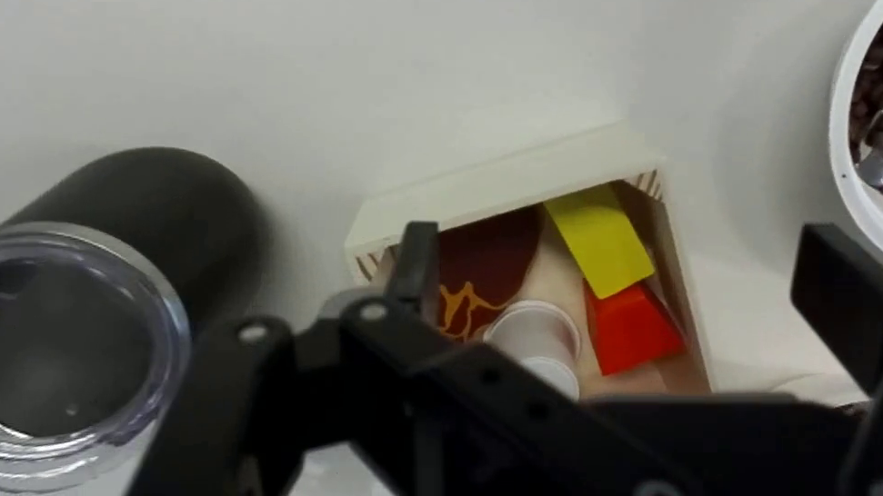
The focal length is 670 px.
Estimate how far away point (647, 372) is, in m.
0.33
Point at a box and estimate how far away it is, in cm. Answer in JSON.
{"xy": [607, 156], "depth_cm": 28.6}
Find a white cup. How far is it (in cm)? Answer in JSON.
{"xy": [531, 333], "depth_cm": 30.9}
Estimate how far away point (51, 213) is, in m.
0.23
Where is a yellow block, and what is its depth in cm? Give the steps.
Location: (587, 215)
Edge pixels: (571, 253), (629, 221)
Span in pixels = sqrt((629 - 571)^2 + (253 - 221)^2) = 66 px
Physical span ≈ 2.9 cm
Distance = focal length * physical span / span in pixels = 670 * 2.9 / 66 = 29.4 cm
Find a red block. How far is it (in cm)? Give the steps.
Location: (636, 338)
Edge pixels: (589, 332), (665, 309)
Span in pixels = sqrt((665 - 589)^2 + (332 - 309)^2) = 79 px
Physical span ≈ 3.6 cm
Distance = focal length * physical span / span in pixels = 670 * 3.6 / 79 = 30.5 cm
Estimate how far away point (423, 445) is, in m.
0.10
